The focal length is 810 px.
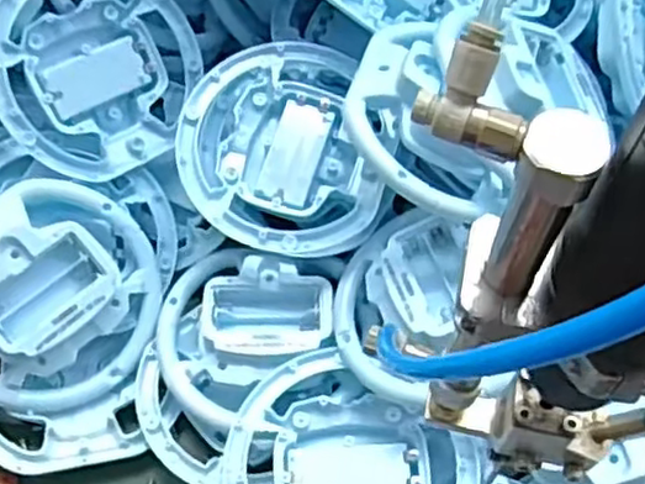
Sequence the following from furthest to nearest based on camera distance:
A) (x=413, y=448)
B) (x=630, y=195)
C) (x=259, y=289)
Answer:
(x=259, y=289)
(x=413, y=448)
(x=630, y=195)

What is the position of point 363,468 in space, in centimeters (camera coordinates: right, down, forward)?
(1.8, 9.8, 34.8)

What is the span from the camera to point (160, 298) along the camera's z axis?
1.318 feet

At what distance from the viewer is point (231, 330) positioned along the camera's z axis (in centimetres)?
37.3

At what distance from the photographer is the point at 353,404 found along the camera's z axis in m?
0.36

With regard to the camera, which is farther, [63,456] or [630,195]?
[63,456]

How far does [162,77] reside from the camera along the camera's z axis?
1.403ft

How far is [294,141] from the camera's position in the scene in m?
0.40

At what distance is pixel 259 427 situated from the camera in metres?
0.35

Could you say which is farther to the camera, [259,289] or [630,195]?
[259,289]

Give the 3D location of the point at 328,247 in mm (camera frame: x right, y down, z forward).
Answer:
(3, 3, 370)

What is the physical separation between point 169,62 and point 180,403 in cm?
17.8

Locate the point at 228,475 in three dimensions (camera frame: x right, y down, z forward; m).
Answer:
(-0.039, 0.098, 0.339)

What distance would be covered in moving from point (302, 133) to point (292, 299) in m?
0.08

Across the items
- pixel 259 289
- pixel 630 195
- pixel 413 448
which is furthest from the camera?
pixel 259 289

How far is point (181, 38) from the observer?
1.403 ft

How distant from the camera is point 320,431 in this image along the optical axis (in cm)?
35.9

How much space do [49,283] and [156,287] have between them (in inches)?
1.98

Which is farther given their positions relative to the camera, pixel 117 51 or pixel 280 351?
pixel 117 51

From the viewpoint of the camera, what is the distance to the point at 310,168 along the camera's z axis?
0.39 m

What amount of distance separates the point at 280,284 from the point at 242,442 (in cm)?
7.9

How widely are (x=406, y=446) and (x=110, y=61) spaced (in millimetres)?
237

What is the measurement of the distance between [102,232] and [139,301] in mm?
40
